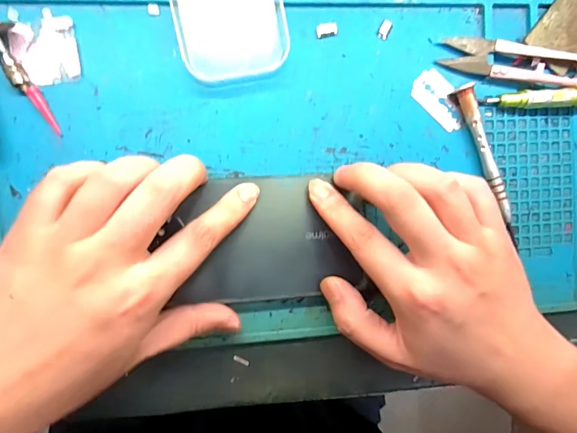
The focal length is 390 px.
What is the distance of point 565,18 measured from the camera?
26.0cm

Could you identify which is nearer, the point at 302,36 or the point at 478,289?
the point at 478,289

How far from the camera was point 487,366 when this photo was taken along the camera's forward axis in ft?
0.666

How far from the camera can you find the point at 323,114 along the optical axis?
24.9 centimetres

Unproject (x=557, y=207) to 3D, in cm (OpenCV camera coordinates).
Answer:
(18.6, -0.6, 26.7)

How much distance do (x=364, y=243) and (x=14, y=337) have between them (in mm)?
171

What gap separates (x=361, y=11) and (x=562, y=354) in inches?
9.30

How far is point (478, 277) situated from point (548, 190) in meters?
0.115

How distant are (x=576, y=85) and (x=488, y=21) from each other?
0.231 ft

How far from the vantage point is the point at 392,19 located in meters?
0.253

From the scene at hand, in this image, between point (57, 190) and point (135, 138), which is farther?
point (135, 138)

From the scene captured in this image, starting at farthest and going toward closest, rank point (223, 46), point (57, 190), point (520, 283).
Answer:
1. point (223, 46)
2. point (520, 283)
3. point (57, 190)

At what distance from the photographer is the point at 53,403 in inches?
6.61

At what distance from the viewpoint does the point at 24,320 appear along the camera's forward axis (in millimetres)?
165

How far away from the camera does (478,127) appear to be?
0.820ft

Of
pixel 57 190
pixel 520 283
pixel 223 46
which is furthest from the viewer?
pixel 223 46

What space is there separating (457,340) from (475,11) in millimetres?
211

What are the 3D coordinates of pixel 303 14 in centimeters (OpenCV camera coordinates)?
(0.9, -12.4, 24.5)

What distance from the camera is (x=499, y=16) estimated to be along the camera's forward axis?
26.1 cm

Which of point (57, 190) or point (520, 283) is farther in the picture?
point (520, 283)

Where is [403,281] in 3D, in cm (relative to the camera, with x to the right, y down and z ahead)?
(6.0, 3.4, 20.0)

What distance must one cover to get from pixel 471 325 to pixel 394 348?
1.71 inches

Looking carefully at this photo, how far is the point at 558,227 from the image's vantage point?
26.7cm
